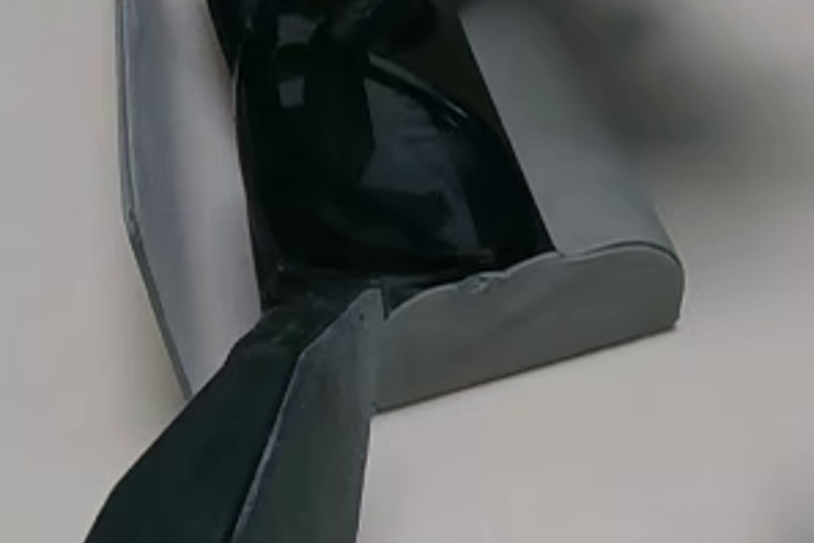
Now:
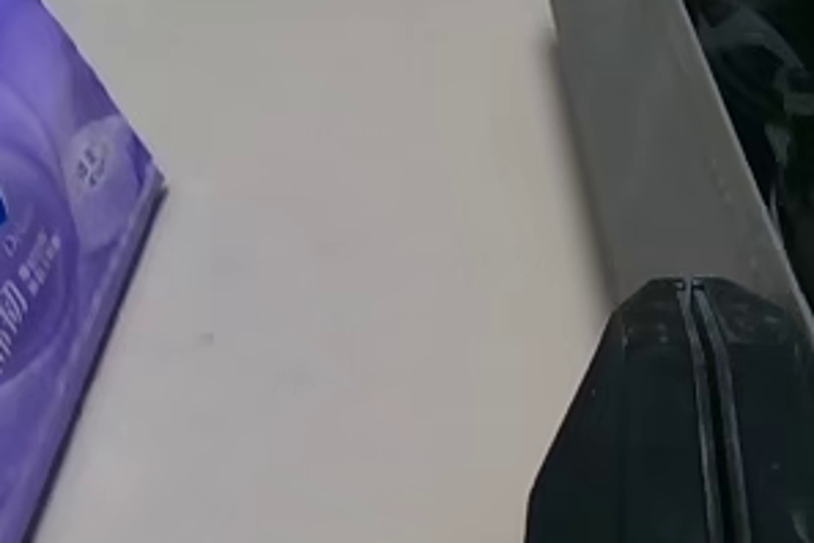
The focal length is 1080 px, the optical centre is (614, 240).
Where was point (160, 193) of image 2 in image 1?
out of view
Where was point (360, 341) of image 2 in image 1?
out of view
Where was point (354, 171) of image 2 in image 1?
out of view
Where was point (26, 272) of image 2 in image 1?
out of view
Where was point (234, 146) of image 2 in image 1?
out of view
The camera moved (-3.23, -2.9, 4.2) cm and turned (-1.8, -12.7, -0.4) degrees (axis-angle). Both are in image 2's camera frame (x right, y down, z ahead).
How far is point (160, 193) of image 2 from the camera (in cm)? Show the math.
In image 1: out of view, so can't triangulate
Estimated depth ≈ 24.6 cm
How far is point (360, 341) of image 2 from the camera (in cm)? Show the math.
In image 1: out of view, so can't triangulate
Estimated depth ≈ 20.2 cm
